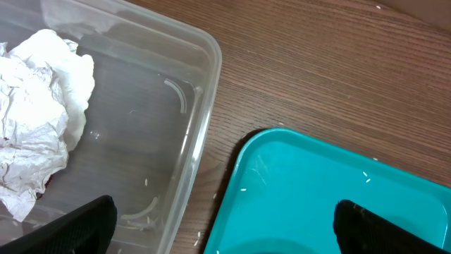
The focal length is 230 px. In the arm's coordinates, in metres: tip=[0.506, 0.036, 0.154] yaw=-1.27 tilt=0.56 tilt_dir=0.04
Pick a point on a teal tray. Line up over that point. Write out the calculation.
Teal tray: pixel (297, 173)
Spot straight below the gripper: (202, 170)
Error right in the picture ≈ 0.108 m
Error up in the picture ≈ -0.004 m
Picture right, in the arm's axes = (cos(yaw), sin(yaw)) = (cos(-1.27), sin(-1.27)) = (0.296, -0.955)
Picture up, in the arm's axes = (-sin(yaw), cos(yaw)) = (0.955, 0.296)
Move = error right × picture right + error up × picture up = 0.108 × (0.296, -0.955) + (-0.004) × (0.955, 0.296) = (0.028, -0.104) m
New position = tip + move = (0.506, 0.036) + (0.028, -0.104) = (0.534, -0.068) m
Length of the move = √(0.028² + (-0.104)²) = 0.108 m
Lined up before the move (within 0.02 m)? 0.108 ≥ 0.02, so no
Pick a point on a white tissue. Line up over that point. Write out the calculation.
White tissue: pixel (46, 74)
Spot straight below the gripper: (202, 170)
Error right in the picture ≈ -0.131 m
Error up in the picture ≈ 0.084 m
Picture right, in the arm's axes = (cos(yaw), sin(yaw)) = (cos(-1.27), sin(-1.27)) = (0.296, -0.955)
Picture up, in the arm's axes = (-sin(yaw), cos(yaw)) = (0.955, 0.296)
Move = error right × picture right + error up × picture up = -0.131 × (0.296, -0.955) + 0.084 × (0.955, 0.296) = (0.041, 0.150) m
New position = tip + move = (0.506, 0.036) + (0.041, 0.150) = (0.547, 0.186) m
Length of the move = √(0.041² + 0.150²) = 0.156 m
Lined up before the move (within 0.02 m)? 0.156 ≥ 0.02, so no
